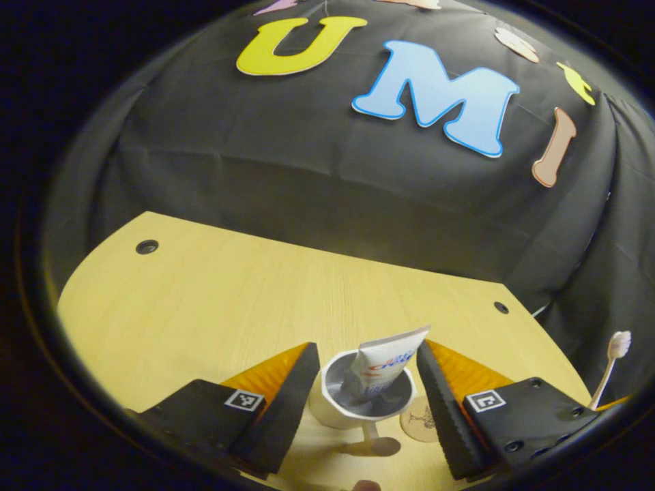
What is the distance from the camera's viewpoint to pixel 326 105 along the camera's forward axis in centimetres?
39.6

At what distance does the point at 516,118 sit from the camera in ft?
1.03

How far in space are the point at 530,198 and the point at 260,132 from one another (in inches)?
29.79

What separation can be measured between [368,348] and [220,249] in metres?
0.41

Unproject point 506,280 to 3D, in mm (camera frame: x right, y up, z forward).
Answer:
(612, -140, 560)

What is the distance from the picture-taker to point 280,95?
38.9cm

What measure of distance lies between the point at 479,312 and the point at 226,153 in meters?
0.79

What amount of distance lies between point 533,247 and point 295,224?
2.464 ft

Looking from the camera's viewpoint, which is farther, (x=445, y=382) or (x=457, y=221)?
(x=457, y=221)

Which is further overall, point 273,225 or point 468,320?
point 273,225

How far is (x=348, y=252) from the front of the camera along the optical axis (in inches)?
22.04

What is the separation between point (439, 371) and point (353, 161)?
47.2cm

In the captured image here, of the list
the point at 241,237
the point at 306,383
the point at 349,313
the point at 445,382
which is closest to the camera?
the point at 445,382

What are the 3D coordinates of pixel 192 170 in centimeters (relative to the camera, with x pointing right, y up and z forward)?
(-38.7, 23.0, 48.6)

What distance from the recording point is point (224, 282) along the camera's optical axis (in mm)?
340

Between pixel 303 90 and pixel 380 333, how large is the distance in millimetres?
587

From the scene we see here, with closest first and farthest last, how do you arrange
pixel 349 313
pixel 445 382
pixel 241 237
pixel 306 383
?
pixel 445 382
pixel 306 383
pixel 349 313
pixel 241 237

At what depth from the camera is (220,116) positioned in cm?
42.0

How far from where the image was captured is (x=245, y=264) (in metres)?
0.40

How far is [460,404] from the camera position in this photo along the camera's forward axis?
5.4cm

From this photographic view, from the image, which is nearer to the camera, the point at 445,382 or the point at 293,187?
the point at 445,382

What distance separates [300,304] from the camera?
1.134 feet

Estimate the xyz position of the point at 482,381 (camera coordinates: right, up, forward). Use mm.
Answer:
(70, -76, 65)
